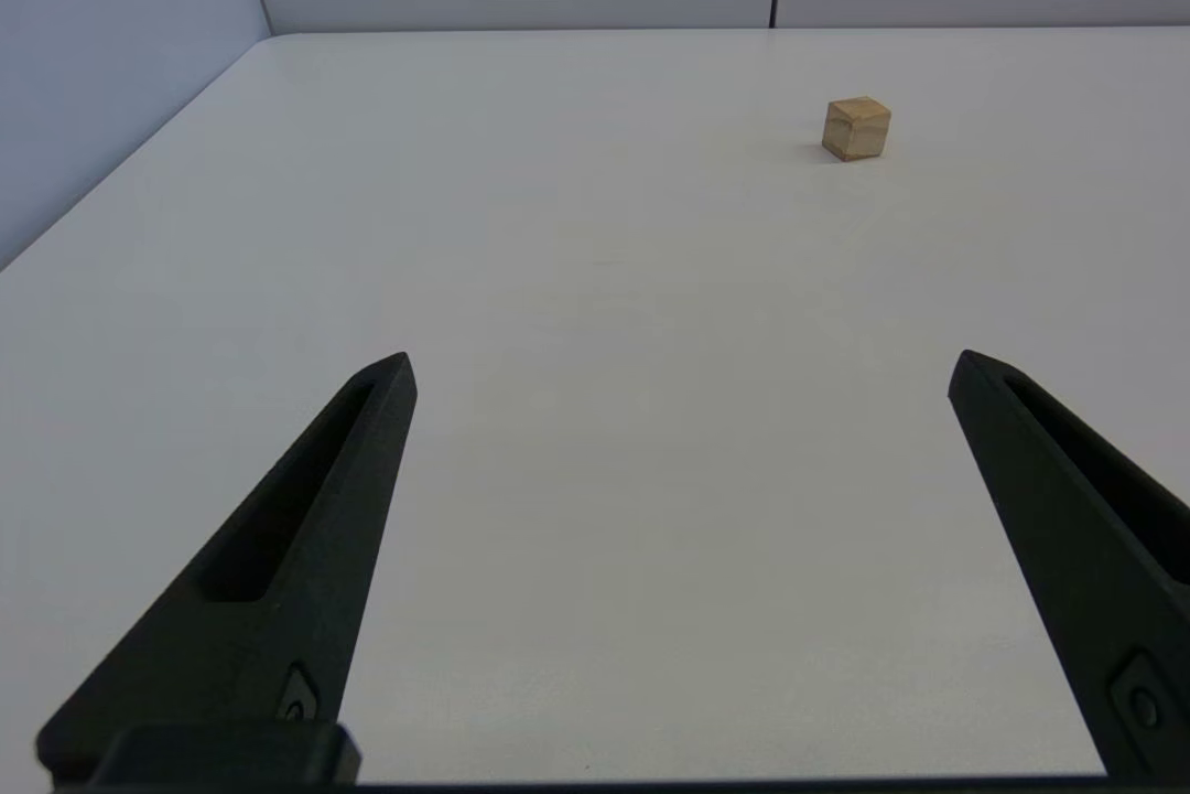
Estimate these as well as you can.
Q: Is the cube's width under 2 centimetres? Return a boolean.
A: False
